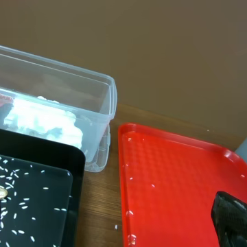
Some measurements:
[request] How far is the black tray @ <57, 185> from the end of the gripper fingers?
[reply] Distance is 23.6 cm.
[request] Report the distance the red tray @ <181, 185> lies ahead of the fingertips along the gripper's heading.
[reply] It's 23.0 cm.
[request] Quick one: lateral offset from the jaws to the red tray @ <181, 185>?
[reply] About 13.1 cm right.
